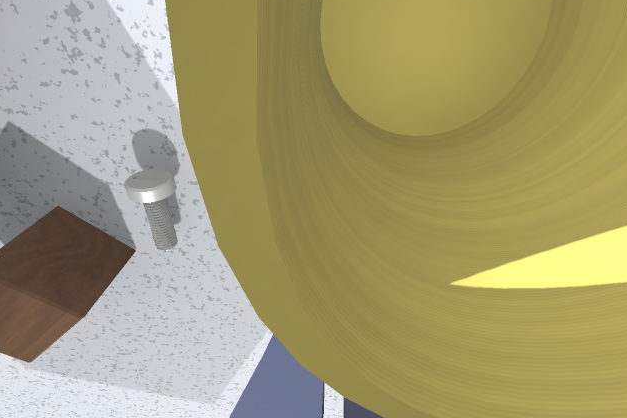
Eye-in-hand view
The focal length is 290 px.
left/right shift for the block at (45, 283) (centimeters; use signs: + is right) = -10.0
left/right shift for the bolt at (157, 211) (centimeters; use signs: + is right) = -6.5
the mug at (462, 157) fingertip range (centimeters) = 6.4
